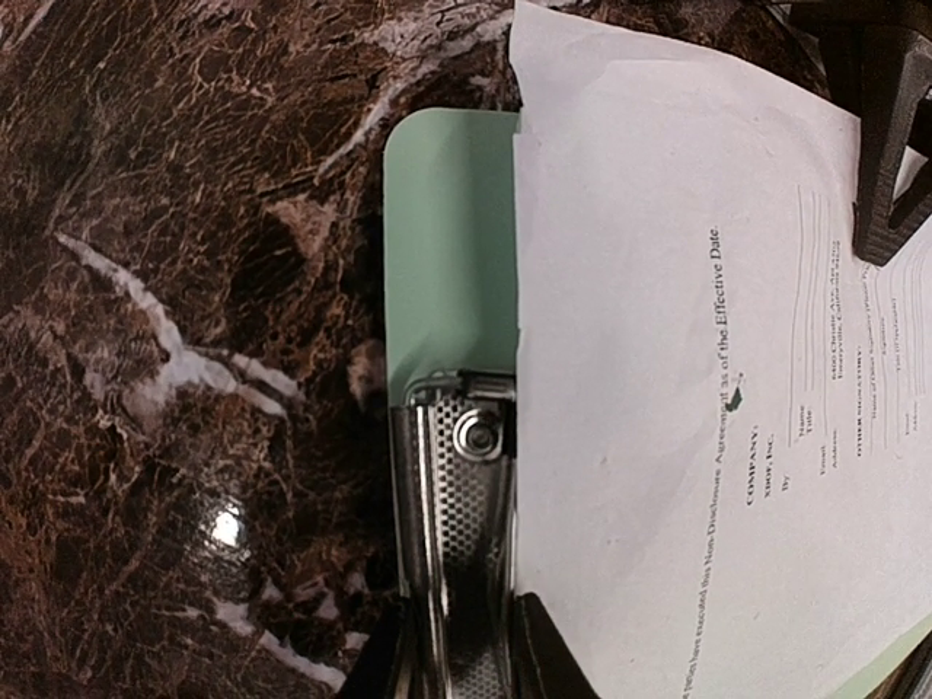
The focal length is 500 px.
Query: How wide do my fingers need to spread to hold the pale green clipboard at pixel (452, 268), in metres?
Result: roughly 0.025 metres
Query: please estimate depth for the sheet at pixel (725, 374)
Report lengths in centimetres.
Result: 10.6 centimetres, roughly.
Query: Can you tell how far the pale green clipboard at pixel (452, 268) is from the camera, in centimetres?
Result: That's 9.6 centimetres.
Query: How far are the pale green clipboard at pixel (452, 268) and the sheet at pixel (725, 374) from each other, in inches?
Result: The distance is about 2.7 inches.
